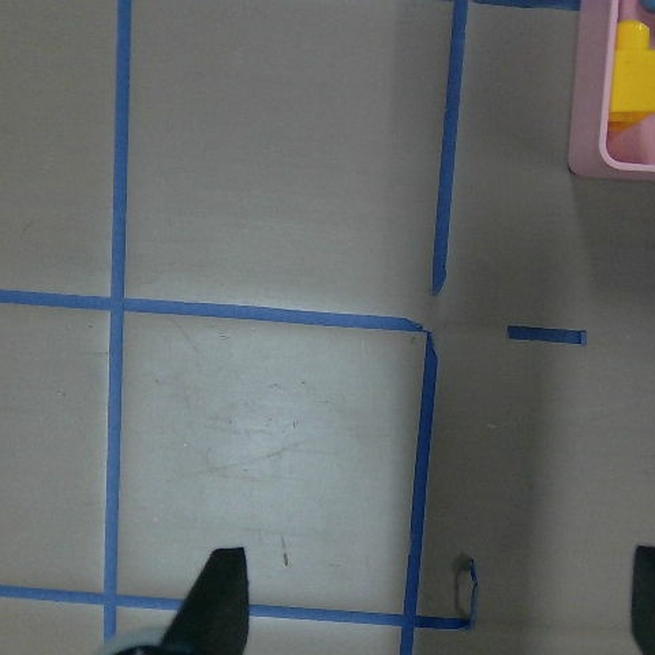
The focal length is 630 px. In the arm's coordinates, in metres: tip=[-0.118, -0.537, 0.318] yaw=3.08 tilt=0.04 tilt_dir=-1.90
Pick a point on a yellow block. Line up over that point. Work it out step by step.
Yellow block: at (633, 85)
Where the gripper would land: (410, 373)
Gap right in the picture ≈ 0.141 m
Gap up in the picture ≈ 0.190 m
Picture right, in the arm's axes = (cos(yaw), sin(yaw)) = (cos(3.08), sin(3.08)) = (-0.998, 0.062)
Picture up, in the arm's axes = (-sin(yaw), cos(yaw)) = (-0.062, -0.998)
Move = gap right × picture right + gap up × picture up = 0.141 × (-0.998, 0.062) + 0.190 × (-0.062, -0.998) = (-0.152, -0.181) m
Target = tip + move = (-0.118, -0.537) + (-0.152, -0.181) = (-0.270, -0.718) m
Length of the move = √((-0.152)² + (-0.181)²) = 0.236 m
Lined up to begin with (within 0.02 m)? 0.236 ≥ 0.02, so no
